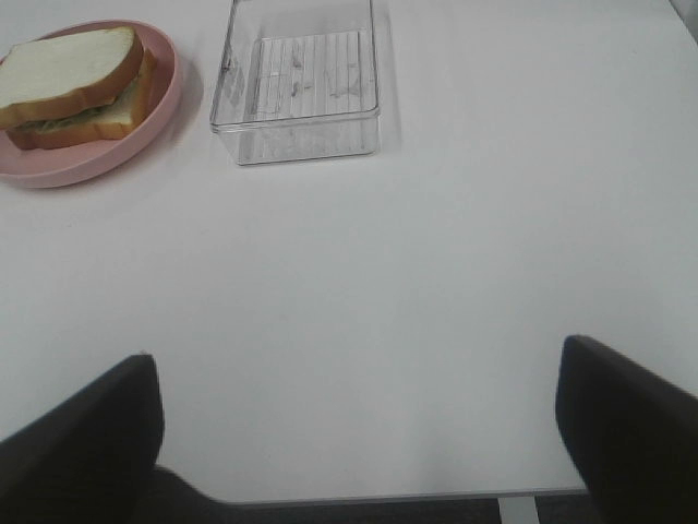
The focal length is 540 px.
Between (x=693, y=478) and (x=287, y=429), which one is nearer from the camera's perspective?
(x=693, y=478)

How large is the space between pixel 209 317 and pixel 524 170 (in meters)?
0.26

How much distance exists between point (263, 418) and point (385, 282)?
0.12 meters

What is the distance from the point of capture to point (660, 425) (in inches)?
3.34

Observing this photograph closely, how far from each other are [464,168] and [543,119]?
0.08 meters

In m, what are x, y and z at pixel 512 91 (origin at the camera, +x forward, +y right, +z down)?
(0.469, 0.140, -0.129)

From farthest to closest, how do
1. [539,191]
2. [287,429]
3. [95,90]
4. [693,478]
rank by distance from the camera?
1. [95,90]
2. [539,191]
3. [287,429]
4. [693,478]

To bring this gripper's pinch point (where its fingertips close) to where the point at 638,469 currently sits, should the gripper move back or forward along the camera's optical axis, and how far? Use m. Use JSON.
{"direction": "back", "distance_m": 0.029}

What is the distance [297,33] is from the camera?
0.56 m

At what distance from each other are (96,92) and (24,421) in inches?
10.46

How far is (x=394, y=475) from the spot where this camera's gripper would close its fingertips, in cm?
20.9

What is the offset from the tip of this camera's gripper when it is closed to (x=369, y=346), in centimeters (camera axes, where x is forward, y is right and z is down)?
(22.8, 1.3, 3.5)

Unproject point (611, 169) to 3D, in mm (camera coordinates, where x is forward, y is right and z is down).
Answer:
(409, 195, -54)

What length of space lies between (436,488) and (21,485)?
26.3cm

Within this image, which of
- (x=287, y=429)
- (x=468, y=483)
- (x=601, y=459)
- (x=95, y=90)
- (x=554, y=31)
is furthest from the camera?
(x=554, y=31)

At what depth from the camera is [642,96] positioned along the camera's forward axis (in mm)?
449

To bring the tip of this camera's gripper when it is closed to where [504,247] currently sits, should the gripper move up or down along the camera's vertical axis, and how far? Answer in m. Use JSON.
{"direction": "up", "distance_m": 0.028}

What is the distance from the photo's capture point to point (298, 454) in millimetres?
316

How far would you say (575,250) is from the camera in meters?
0.37

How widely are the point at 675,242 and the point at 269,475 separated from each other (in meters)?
0.30

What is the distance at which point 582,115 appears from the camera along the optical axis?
17.46 inches

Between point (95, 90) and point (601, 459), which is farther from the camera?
point (95, 90)

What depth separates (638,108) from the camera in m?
0.44

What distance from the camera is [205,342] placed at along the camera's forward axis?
36.3 cm

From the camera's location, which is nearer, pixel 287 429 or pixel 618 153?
pixel 287 429

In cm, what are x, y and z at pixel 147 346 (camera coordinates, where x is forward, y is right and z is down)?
(36.6, -13.4, 7.0)

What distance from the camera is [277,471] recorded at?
1.024 ft
